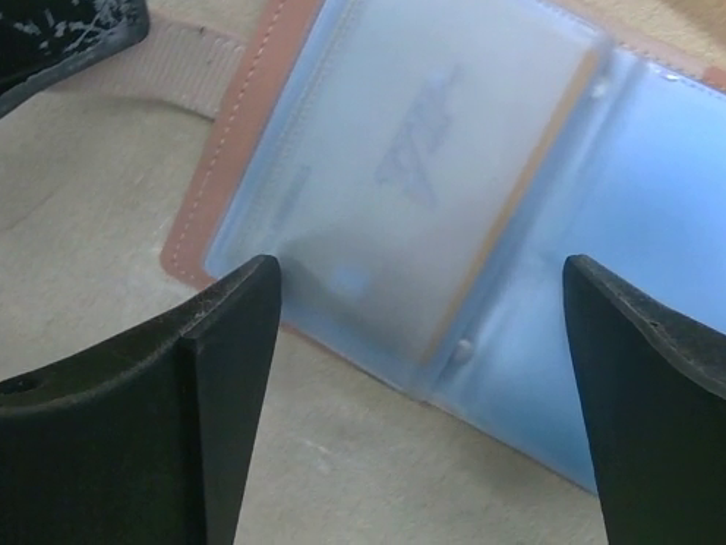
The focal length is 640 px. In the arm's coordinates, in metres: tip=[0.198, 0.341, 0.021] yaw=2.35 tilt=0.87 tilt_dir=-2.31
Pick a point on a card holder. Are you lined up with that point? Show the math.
Card holder: pixel (460, 138)
Where the gripper would land if lowered straight down: (423, 263)
Gap right in the image ≈ 0.008 m
Gap up in the image ≈ 0.031 m
Image right, in the arm's axes = (cos(yaw), sin(yaw)) = (cos(2.35), sin(2.35)) = (-0.703, 0.711)
Image up, in the arm's axes = (-sin(yaw), cos(yaw)) = (-0.711, -0.703)
Move = gap right × image right + gap up × image up = 0.008 × (-0.703, 0.711) + 0.031 × (-0.711, -0.703) = (-0.028, -0.016) m
New position = tip + move = (0.198, 0.341) + (-0.028, -0.016) = (0.170, 0.325) m
Distance to move = √((-0.028)² + (-0.016)²) = 0.032 m
Lined up (within 0.02 m)? 0.032 ≥ 0.02, so no
